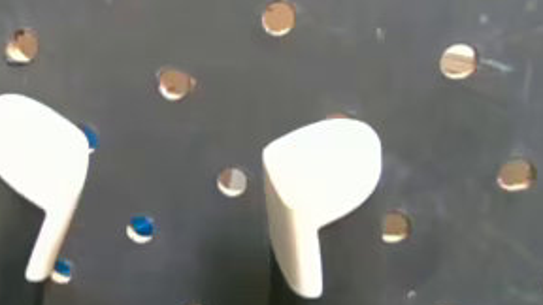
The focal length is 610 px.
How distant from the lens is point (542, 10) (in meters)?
0.09

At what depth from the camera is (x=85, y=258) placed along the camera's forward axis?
10.6 centimetres

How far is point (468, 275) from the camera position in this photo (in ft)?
0.34

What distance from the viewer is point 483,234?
0.10m

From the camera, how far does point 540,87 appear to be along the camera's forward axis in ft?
0.32

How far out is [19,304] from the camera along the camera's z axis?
0.228 feet

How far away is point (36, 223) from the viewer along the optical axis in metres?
0.07

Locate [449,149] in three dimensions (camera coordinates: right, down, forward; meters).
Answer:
(0.025, 0.000, 0.098)

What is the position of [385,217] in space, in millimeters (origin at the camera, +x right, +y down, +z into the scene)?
(17, 10, 102)

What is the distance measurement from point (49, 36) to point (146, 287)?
0.05 m

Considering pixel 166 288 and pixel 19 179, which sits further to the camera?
pixel 166 288

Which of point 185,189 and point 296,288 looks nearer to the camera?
point 296,288

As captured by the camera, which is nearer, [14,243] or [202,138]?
[14,243]

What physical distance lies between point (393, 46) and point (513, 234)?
3.4 cm

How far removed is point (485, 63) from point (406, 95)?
11mm

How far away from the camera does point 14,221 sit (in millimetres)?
64

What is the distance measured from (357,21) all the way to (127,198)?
0.150 ft

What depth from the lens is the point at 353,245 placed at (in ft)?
0.24

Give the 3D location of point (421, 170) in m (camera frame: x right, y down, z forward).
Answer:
(0.022, 0.003, 0.099)
